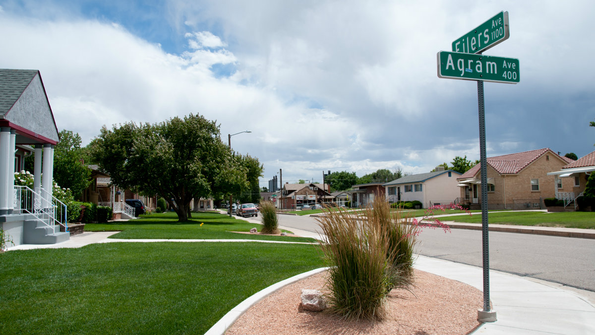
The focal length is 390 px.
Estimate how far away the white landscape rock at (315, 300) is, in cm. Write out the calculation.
Edge pixels: (301, 300), (325, 300)
Actual size ≈ 29.5 cm
Apparent size = 325 − 301 = 24 px
Depth = focal length × actual size / apparent size = 390 × 29.5 / 24 = 479.4 cm
